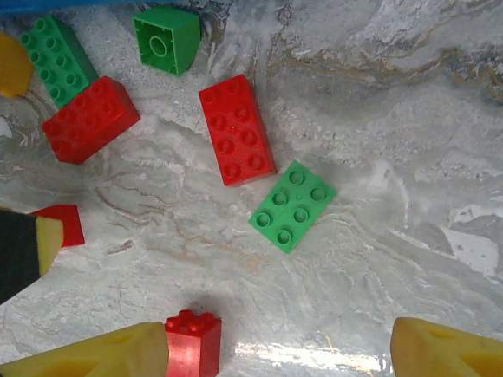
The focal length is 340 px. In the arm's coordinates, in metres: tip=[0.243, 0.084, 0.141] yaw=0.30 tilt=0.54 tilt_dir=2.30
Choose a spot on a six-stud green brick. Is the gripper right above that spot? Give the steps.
Six-stud green brick: at (292, 205)
Where the gripper would land: (327, 270)
Offset right in the picture ≈ -0.018 m
Offset up in the picture ≈ 0.041 m
Picture right, in the arm's axes = (cos(yaw), sin(yaw)) = (cos(0.30), sin(0.30)) = (0.955, 0.296)
Picture up, in the arm's axes = (-sin(yaw), cos(yaw)) = (-0.296, 0.955)
Move = offset right × picture right + offset up × picture up = -0.018 × (0.955, 0.296) + 0.041 × (-0.296, 0.955) = (-0.029, 0.034) m
New position = tip + move = (0.243, 0.084) + (-0.029, 0.034) = (0.214, 0.118) m
Distance to move = √((-0.029)² + 0.034²) = 0.045 m
Lined up (within 0.02 m)? 0.045 ≥ 0.02, so no
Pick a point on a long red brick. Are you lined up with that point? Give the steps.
Long red brick: at (237, 130)
Where the gripper would land: (327, 270)
Offset right in the picture ≈ -0.051 m
Offset up in the picture ≈ 0.089 m
Picture right, in the arm's axes = (cos(yaw), sin(yaw)) = (cos(0.30), sin(0.30)) = (0.955, 0.296)
Picture up, in the arm's axes = (-sin(yaw), cos(yaw)) = (-0.296, 0.955)
Move = offset right × picture right + offset up × picture up = -0.051 × (0.955, 0.296) + 0.089 × (-0.296, 0.955) = (-0.075, 0.070) m
New position = tip + move = (0.243, 0.084) + (-0.075, 0.070) = (0.168, 0.154) m
Distance to move = √((-0.075)² + 0.070²) = 0.103 m
Lined up (within 0.02 m)? 0.103 ≥ 0.02, so no
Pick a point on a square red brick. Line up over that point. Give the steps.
Square red brick: at (192, 351)
Where the gripper would land: (327, 270)
Offset right in the picture ≈ -0.079 m
Offset up in the picture ≈ -0.046 m
Picture right, in the arm's axes = (cos(yaw), sin(yaw)) = (cos(0.30), sin(0.30)) = (0.955, 0.296)
Picture up, in the arm's axes = (-sin(yaw), cos(yaw)) = (-0.296, 0.955)
Move = offset right × picture right + offset up × picture up = -0.079 × (0.955, 0.296) + (-0.046) × (-0.296, 0.955) = (-0.062, -0.067) m
New position = tip + move = (0.243, 0.084) + (-0.062, -0.067) = (0.181, 0.017) m
Distance to move = √((-0.062)² + (-0.067)²) = 0.091 m
Lined up already (within 0.02 m)? 0.091 ≥ 0.02, so no
